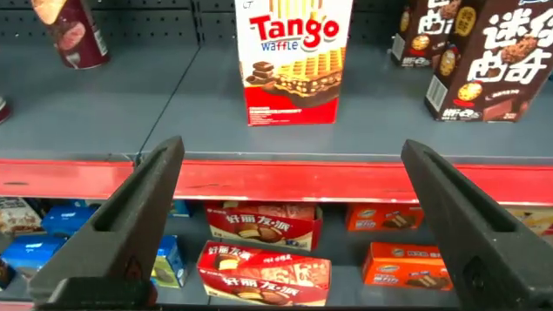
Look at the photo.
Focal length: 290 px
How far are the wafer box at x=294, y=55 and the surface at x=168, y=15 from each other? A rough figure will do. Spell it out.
three hundred five millimetres

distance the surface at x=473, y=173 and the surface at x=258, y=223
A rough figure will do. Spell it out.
four hundred forty-five millimetres

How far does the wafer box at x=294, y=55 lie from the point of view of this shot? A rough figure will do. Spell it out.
two hundred ninety-one millimetres

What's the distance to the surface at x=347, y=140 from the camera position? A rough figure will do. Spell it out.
three hundred sixteen millimetres

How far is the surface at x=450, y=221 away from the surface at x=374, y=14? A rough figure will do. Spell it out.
five hundred five millimetres

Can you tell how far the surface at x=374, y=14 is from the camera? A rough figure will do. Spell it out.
five hundred one millimetres

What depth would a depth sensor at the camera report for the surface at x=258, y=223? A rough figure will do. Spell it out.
six hundred thirty-four millimetres

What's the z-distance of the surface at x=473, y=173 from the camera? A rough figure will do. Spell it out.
two hundred eighty-one millimetres

